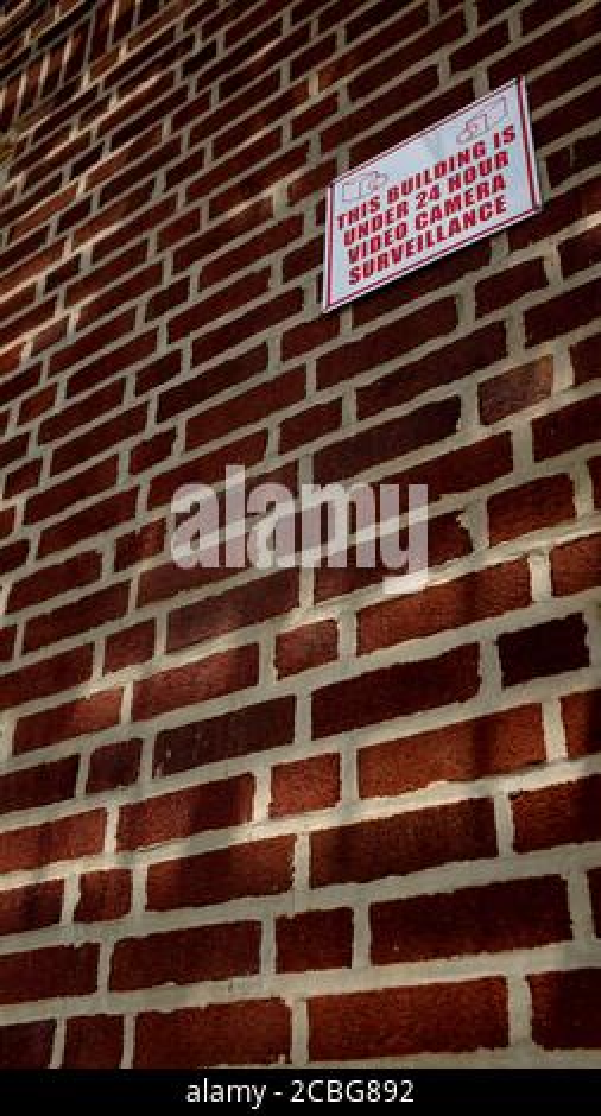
Q: What's the depth to the brick at (409, 1022)?
Options: 1.5 ft | 4.8 ft | 8.5 ft | 2.7 ft
A: 4.8 ft
Q: Which is physically bigger? the sign with red text at (431, 195) or the brick at (409, 1022)
Options: the sign with red text | the brick
A: the sign with red text
